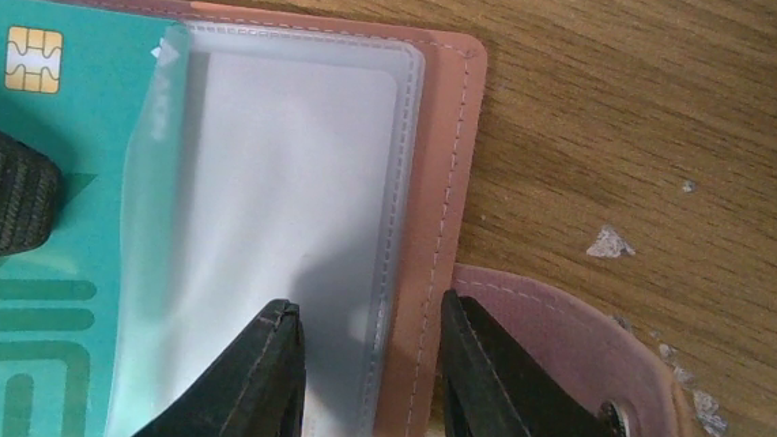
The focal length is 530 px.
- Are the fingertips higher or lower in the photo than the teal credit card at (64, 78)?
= lower
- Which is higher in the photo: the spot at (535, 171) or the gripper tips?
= the spot at (535, 171)
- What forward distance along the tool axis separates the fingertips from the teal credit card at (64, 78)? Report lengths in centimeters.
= 1.8
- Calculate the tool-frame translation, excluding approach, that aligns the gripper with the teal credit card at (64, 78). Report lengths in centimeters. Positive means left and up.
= (+5.5, +4.1)
